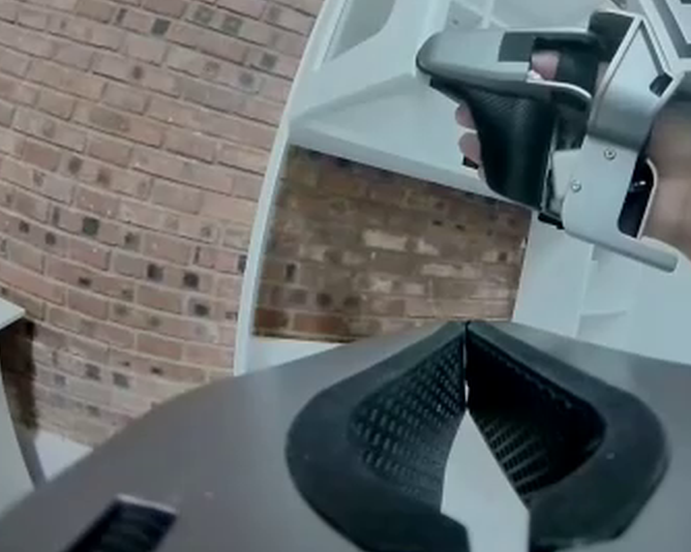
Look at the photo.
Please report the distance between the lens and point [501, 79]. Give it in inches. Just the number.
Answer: 4.8
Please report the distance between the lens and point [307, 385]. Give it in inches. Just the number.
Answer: 3.3
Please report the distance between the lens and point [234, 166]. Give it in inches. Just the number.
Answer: 28.2
